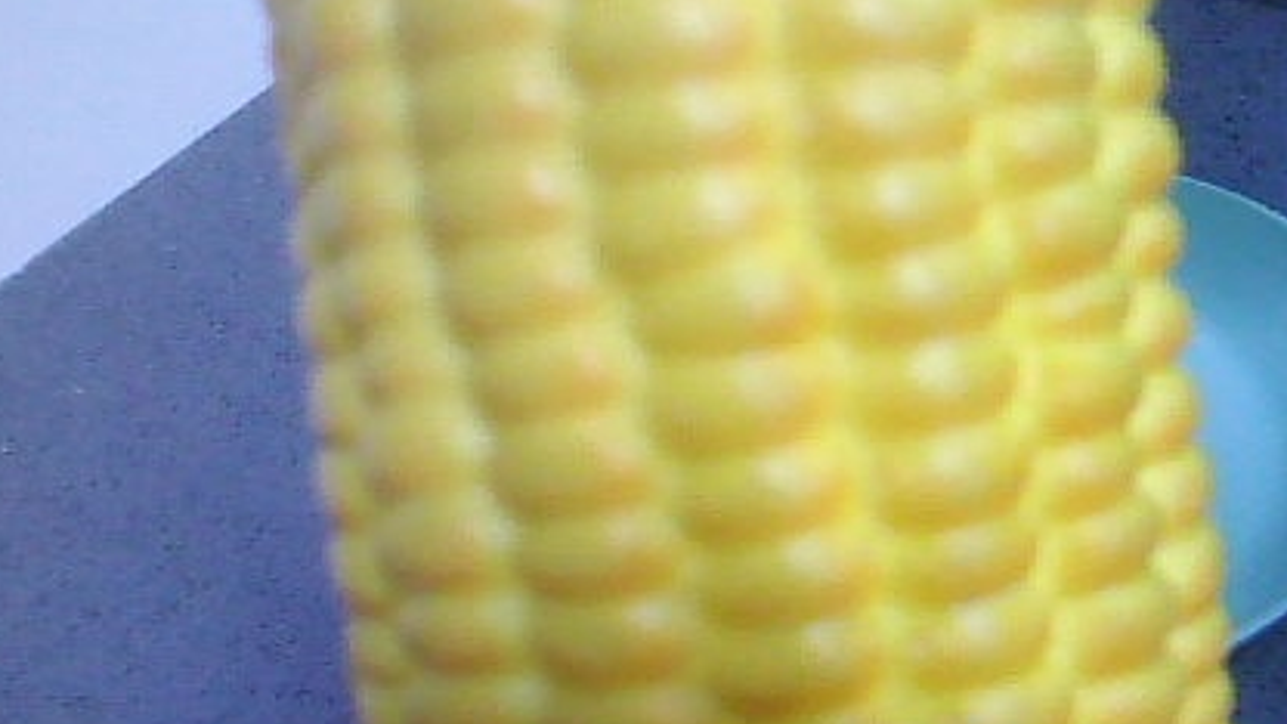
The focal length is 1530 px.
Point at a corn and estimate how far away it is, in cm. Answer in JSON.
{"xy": [734, 146], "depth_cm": 7.0}
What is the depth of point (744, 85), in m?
0.070
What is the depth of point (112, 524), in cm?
48.0
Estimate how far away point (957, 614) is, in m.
0.075
